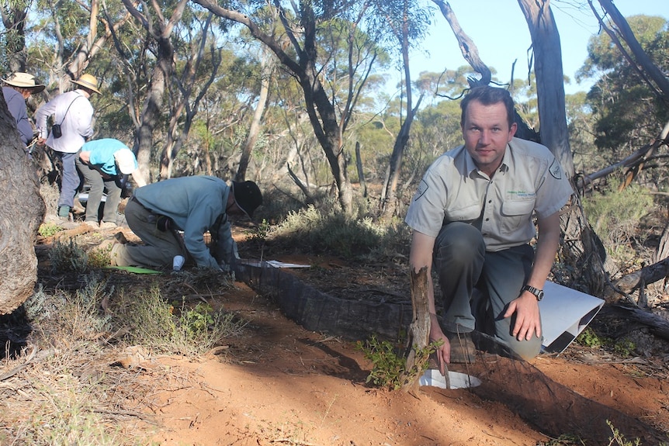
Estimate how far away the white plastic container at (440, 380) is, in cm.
286.5
